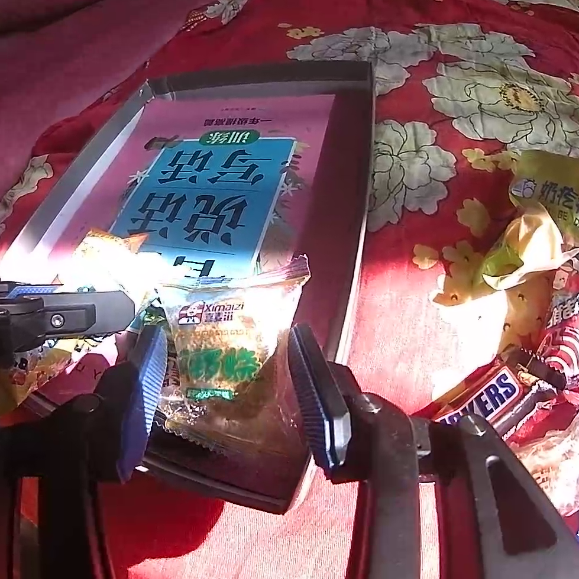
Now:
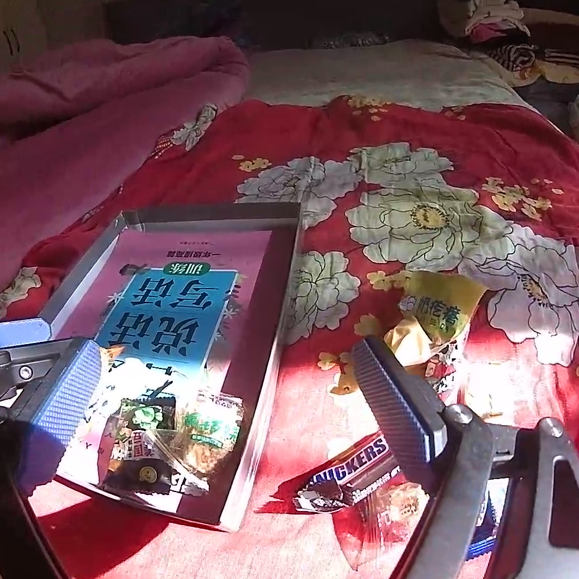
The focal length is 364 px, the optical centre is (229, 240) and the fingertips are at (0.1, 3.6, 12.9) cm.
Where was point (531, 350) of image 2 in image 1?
out of view
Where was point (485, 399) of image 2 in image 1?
out of view
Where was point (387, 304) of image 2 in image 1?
[494, 188]
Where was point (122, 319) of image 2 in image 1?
[146, 201]
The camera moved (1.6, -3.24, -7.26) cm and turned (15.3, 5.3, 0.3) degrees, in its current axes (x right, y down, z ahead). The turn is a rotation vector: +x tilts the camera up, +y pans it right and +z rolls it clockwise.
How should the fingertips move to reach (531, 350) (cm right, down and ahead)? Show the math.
Same point in image 1: out of view, so can't triangulate
Depth by eye ≈ 18.1 cm
Right of the camera ≈ 21.3 cm
Down from the camera ≈ 7.8 cm
Offset = (right, down, depth) − fingertips = (21.3, 7.8, 18.1) − (0.1, 3.6, 12.9) = (21.2, 4.2, 5.2) cm
Would closing now pinch that exact spot? no
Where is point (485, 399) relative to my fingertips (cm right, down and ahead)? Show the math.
Same point in image 1: out of view, so can't triangulate
Depth by eye ≈ 16.4 cm
Right of the camera ≈ 15.5 cm
Down from the camera ≈ 9.6 cm
Offset = (right, down, depth) − fingertips = (15.5, 9.6, 16.4) − (0.1, 3.6, 12.9) = (15.4, 6.0, 3.5) cm
Would closing now pinch that exact spot? no
